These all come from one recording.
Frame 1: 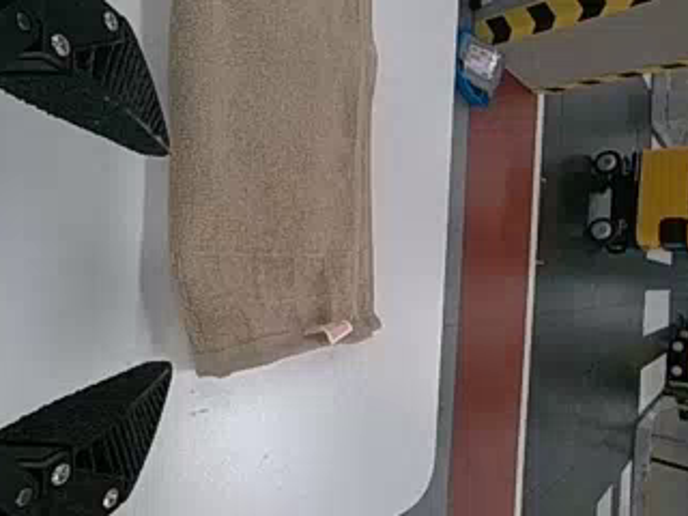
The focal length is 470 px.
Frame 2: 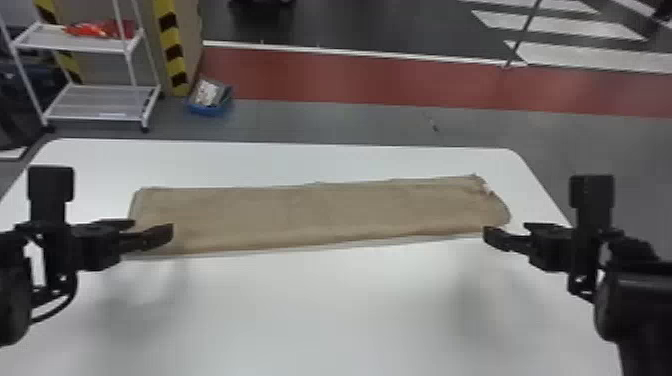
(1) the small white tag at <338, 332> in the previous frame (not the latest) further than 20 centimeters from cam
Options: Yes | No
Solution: Yes
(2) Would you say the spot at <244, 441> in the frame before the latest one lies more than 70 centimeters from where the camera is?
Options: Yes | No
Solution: No
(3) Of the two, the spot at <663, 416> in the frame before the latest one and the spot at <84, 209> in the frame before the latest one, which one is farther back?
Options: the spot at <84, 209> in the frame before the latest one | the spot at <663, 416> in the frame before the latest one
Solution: the spot at <663, 416> in the frame before the latest one
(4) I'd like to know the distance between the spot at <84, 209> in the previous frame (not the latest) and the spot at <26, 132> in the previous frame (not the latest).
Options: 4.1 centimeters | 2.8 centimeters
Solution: 4.1 centimeters
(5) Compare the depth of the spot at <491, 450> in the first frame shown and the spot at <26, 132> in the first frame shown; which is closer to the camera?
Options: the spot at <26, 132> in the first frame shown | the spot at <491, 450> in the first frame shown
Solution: the spot at <26, 132> in the first frame shown
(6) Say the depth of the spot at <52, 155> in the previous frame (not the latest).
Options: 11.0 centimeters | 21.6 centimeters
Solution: 21.6 centimeters
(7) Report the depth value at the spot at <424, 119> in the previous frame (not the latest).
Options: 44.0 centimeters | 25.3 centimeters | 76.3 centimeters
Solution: 44.0 centimeters
